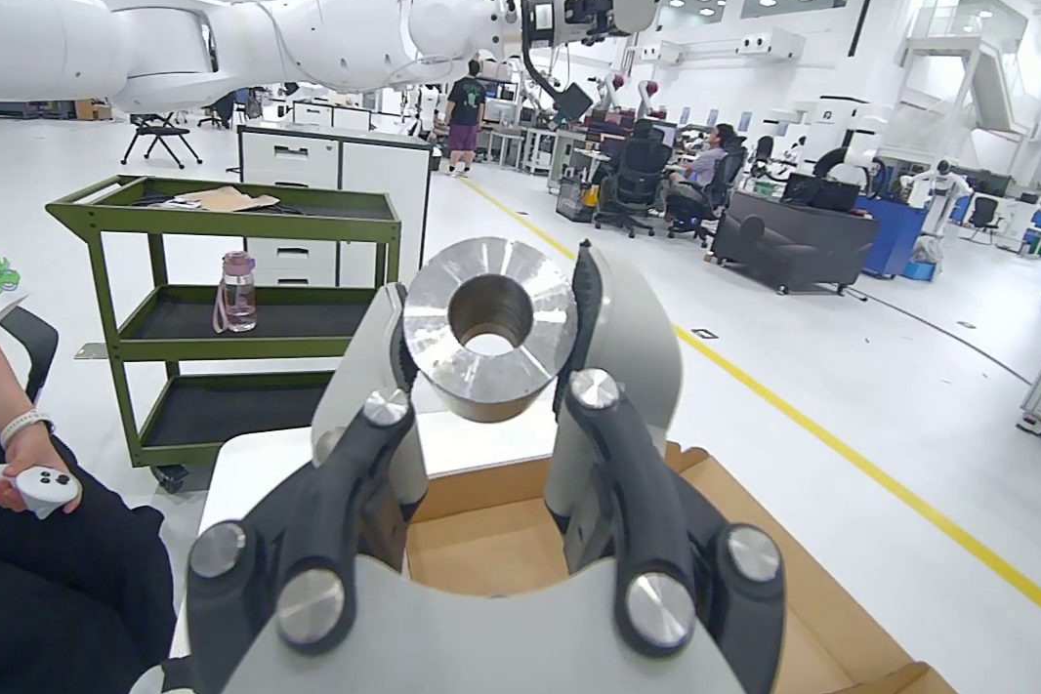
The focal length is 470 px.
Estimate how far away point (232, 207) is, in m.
1.071
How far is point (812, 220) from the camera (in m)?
2.942
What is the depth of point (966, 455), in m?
1.654
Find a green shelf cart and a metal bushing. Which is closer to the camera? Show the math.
Green shelf cart: pixel (198, 411), depth: about 134.4 cm
Metal bushing: pixel (480, 386), depth: about 10.2 cm
Comparison: 10.2 < 134.4
Answer: metal bushing
